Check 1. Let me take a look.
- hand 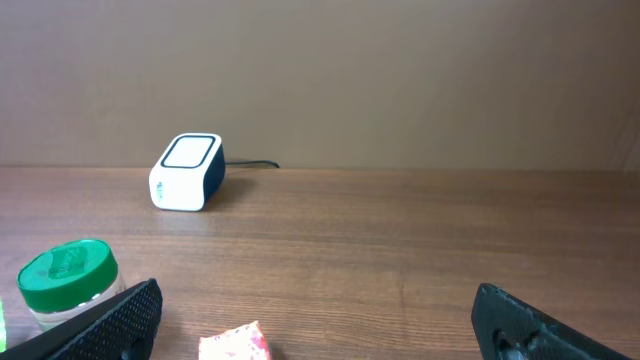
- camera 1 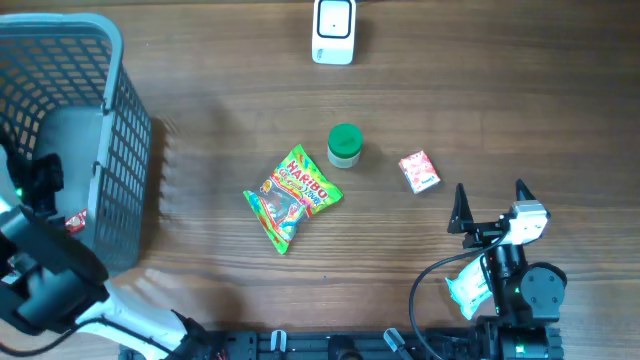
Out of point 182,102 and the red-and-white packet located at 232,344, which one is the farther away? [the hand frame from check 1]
point 182,102

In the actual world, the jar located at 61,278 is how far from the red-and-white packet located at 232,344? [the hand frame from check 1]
144 mm

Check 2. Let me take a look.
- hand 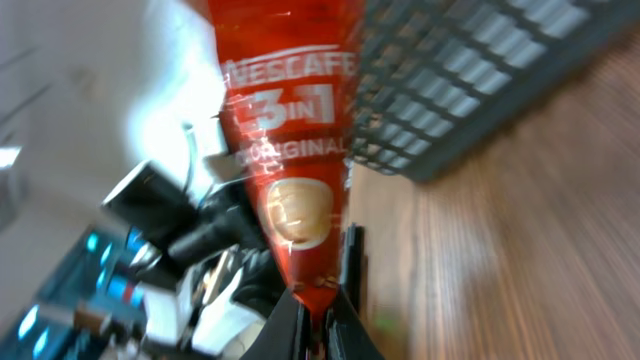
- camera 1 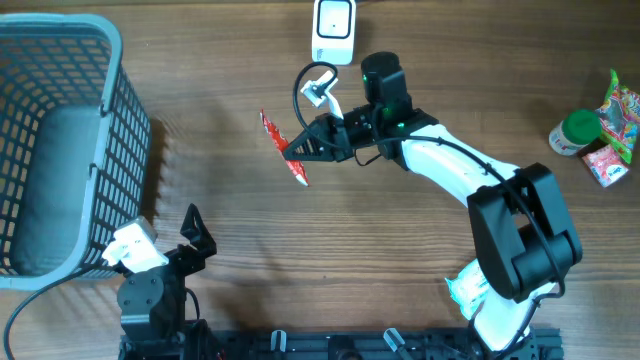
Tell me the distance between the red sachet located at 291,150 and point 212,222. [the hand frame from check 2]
273 mm

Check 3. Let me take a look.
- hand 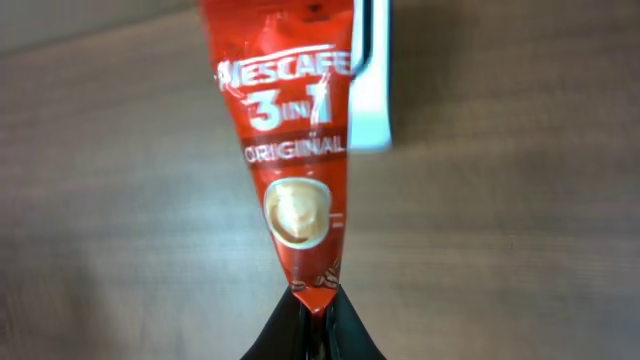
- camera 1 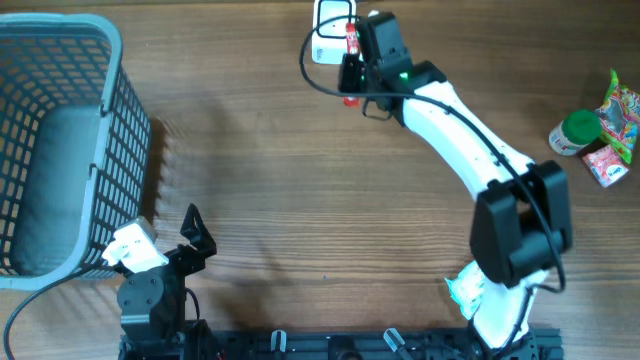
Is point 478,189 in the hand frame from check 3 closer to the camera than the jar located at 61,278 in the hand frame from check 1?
yes

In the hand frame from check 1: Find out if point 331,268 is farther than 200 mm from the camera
yes

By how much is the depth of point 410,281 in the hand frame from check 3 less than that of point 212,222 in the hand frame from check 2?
101 mm

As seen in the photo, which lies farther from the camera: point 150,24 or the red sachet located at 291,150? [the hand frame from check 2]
point 150,24

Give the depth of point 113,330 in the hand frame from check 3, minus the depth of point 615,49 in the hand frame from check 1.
-222 mm

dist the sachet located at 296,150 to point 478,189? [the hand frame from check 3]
187 mm

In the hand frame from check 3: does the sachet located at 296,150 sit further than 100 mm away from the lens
no

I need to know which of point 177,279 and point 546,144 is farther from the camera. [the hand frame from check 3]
point 177,279

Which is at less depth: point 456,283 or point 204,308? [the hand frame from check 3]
point 456,283

